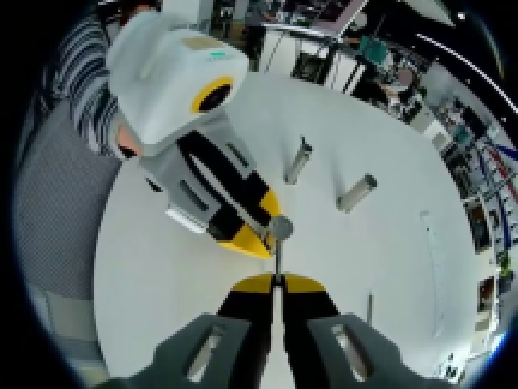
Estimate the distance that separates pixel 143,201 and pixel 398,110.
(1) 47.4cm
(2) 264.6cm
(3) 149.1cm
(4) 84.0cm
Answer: 2
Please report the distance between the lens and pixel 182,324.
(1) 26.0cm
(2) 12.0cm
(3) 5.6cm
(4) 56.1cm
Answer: 2
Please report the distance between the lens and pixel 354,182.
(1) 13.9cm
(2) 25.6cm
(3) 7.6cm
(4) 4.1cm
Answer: 2
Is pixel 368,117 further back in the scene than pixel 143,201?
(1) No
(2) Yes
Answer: 2
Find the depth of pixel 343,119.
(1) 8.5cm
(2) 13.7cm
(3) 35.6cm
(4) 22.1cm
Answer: 3
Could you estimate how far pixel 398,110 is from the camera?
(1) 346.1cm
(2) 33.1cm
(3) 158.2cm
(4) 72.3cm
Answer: 3
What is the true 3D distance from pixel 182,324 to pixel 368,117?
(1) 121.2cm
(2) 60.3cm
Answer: 2
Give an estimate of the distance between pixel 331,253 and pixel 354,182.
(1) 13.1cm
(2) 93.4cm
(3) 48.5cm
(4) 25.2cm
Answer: 1
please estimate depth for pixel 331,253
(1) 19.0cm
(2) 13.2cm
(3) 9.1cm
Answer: 1
